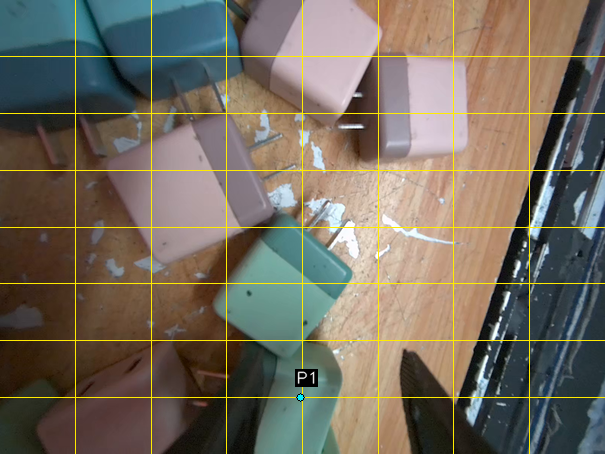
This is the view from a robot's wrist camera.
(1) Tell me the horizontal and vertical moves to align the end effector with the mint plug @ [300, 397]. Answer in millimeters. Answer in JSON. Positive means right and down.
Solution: {"right_mm": -12, "down_mm": 23}
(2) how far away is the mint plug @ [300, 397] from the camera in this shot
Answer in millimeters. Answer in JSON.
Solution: {"result_mm": 107}
